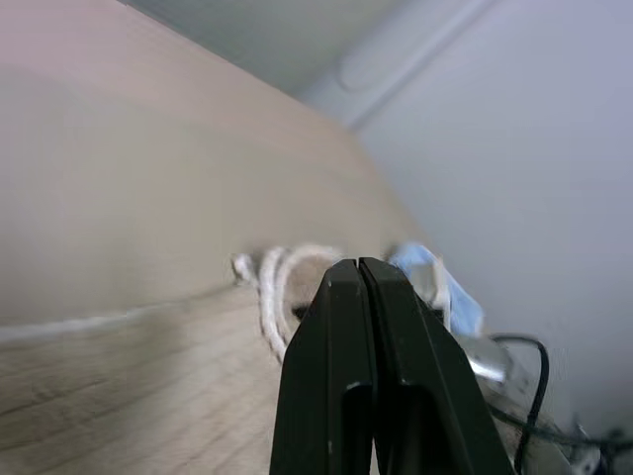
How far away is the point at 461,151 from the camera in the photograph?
0.87 meters

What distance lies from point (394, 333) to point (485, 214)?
0.88 m

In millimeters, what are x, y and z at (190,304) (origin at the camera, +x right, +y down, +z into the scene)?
(-71, 37, 220)

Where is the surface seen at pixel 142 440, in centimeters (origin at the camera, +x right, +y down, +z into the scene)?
(-6.8, 7.9, 15.1)

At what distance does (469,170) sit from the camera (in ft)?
2.83

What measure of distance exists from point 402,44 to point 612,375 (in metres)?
0.87

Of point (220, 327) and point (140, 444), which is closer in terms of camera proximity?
point (140, 444)

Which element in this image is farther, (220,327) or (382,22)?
(382,22)

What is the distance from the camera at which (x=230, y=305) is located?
0.798 feet

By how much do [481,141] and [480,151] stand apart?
0.93 inches

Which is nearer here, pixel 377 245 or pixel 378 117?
pixel 377 245

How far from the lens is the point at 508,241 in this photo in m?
0.85

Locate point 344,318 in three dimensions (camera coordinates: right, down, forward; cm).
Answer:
(0.5, 1.4, 6.7)

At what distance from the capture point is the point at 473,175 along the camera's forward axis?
86.0 centimetres

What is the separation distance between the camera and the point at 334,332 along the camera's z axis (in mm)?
64

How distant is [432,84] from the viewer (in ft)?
2.89

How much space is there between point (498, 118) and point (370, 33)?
36.4 cm

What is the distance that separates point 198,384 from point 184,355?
0.052 ft

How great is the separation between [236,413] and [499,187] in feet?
2.67

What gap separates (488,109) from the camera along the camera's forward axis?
84.4cm

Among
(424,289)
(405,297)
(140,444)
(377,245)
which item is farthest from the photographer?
(377,245)

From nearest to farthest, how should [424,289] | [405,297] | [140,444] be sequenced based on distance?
[405,297] < [140,444] < [424,289]

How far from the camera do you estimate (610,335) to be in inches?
32.27
